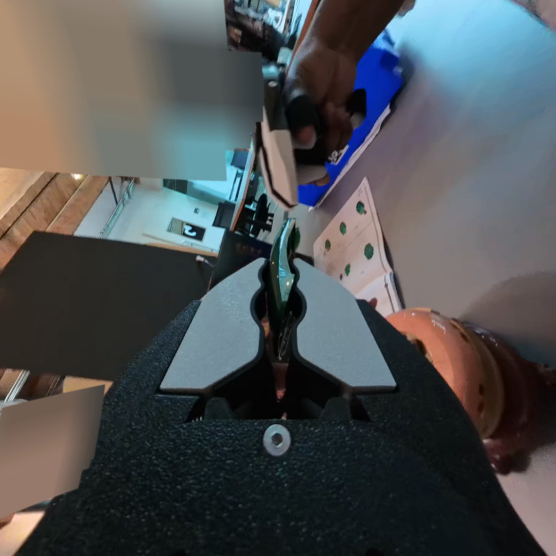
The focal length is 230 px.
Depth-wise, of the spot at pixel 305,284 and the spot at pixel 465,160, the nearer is the spot at pixel 305,284.
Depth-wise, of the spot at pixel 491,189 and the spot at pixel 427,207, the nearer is the spot at pixel 491,189.
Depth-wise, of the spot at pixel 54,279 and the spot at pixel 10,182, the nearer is the spot at pixel 54,279.
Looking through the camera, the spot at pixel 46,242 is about 511 mm away.
